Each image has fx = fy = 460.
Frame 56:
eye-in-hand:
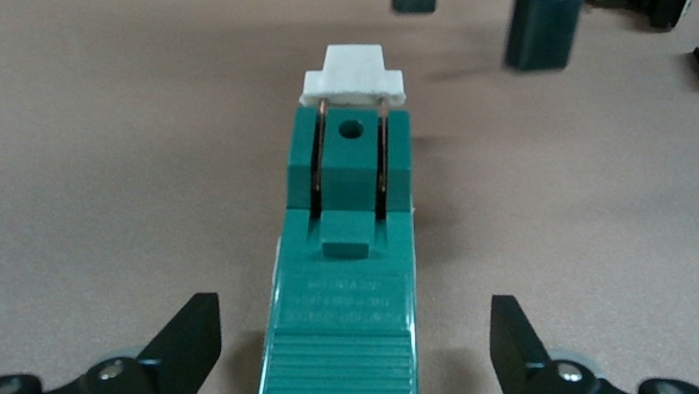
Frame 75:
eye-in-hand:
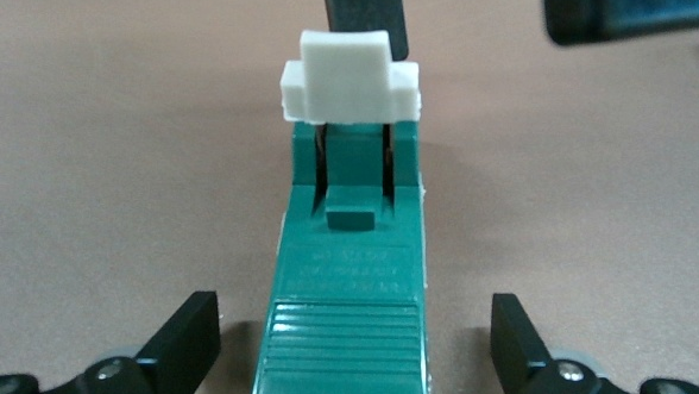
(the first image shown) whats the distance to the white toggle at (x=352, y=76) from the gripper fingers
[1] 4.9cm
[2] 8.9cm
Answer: [2]
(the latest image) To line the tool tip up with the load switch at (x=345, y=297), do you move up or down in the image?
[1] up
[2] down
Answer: [1]
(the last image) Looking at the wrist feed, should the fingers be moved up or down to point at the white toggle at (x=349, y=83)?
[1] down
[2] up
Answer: [2]
